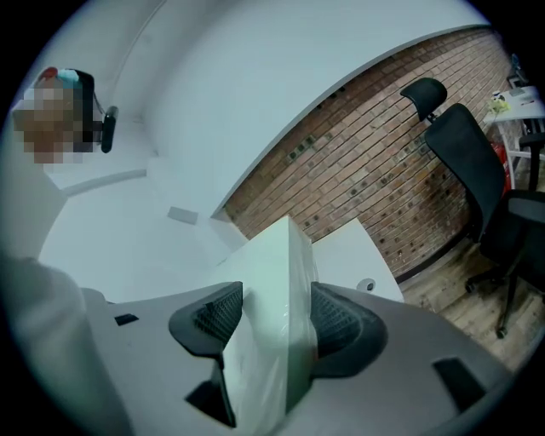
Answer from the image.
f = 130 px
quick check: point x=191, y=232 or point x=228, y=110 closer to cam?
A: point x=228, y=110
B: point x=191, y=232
A
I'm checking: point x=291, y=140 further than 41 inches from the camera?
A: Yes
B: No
B
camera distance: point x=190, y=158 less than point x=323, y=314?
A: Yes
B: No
B
